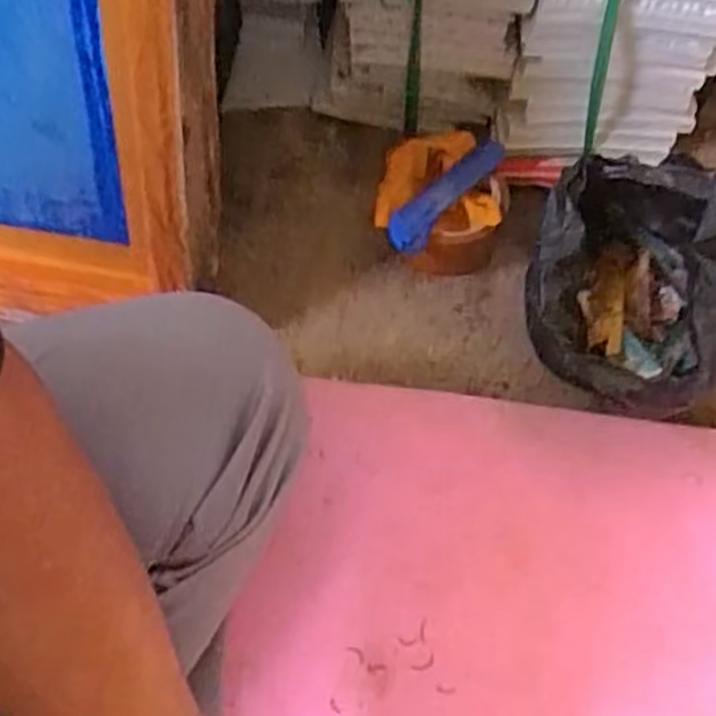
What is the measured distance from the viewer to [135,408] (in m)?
0.46

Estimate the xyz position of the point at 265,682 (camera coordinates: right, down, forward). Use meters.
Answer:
(-0.055, 0.195, 0.536)

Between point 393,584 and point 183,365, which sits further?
point 393,584

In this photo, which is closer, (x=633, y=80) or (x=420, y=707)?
(x=420, y=707)

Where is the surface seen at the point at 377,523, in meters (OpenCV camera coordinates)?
(0.015, 0.111, 0.586)

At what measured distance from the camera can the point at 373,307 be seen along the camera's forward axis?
660mm

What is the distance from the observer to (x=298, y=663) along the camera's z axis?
1.776ft

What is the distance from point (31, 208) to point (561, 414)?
0.40 meters

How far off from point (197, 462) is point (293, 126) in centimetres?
39.6

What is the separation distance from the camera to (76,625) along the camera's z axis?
0.37 meters

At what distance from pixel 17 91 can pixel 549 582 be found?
0.47 metres

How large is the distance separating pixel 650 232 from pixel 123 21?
1.219 feet

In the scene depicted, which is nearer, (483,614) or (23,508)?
(23,508)

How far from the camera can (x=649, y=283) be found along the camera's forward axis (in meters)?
0.59

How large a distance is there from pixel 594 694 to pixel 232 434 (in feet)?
0.93

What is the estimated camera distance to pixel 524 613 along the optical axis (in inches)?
22.06

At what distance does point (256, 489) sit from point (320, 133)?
0.39 meters

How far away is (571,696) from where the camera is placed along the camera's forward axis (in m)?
0.53

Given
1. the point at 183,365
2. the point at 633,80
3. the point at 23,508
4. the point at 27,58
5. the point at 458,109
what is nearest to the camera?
the point at 23,508

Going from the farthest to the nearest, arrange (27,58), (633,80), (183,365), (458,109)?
(458,109)
(633,80)
(27,58)
(183,365)

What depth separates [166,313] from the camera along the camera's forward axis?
18.88 inches

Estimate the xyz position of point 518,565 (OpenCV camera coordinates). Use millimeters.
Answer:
(110, 140, 577)

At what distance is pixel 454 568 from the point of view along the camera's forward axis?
1.886ft
